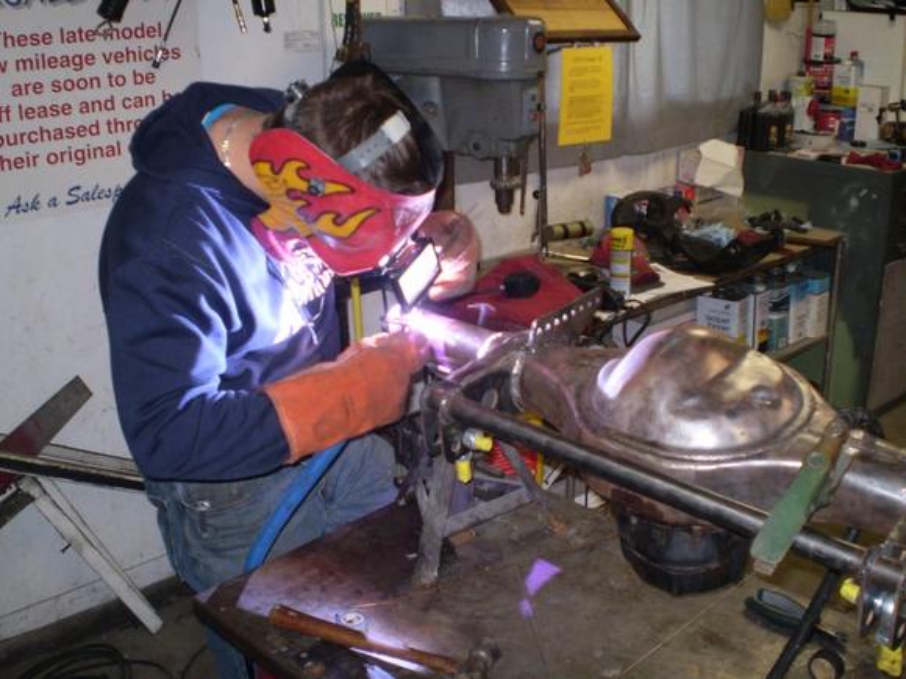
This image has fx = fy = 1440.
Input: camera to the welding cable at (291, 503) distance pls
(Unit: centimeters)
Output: 228.4cm
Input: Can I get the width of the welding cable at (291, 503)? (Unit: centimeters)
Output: 2.9cm
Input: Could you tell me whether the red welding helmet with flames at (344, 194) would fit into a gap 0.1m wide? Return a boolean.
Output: False
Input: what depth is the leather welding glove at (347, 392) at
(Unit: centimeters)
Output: 222.5cm
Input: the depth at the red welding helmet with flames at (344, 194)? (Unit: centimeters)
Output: 222.6cm
